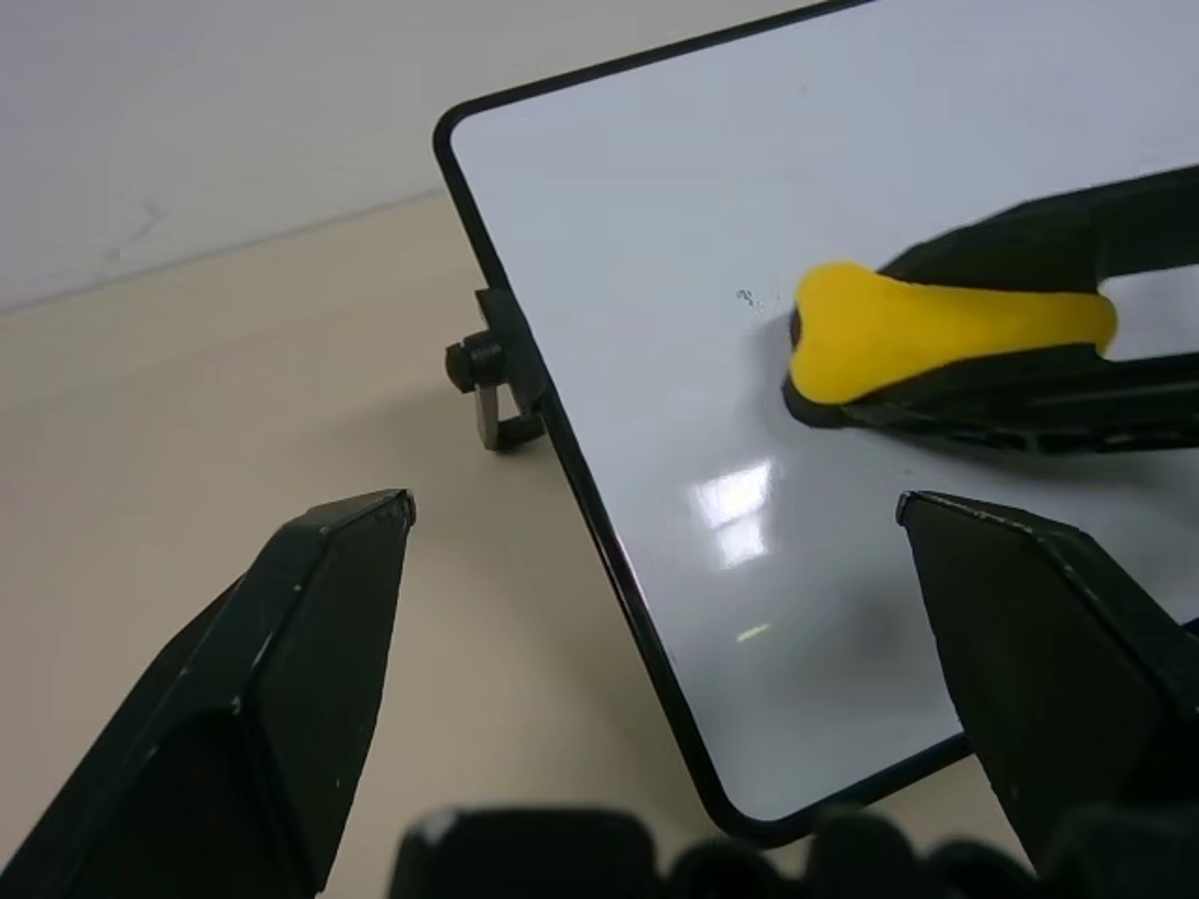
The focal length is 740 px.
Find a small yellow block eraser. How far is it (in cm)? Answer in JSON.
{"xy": [875, 332], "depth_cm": 15.6}
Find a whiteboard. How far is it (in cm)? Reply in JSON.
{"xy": [660, 201], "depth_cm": 18.8}
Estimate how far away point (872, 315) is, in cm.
15.7
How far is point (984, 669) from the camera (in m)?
0.083
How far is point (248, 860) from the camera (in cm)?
6.2
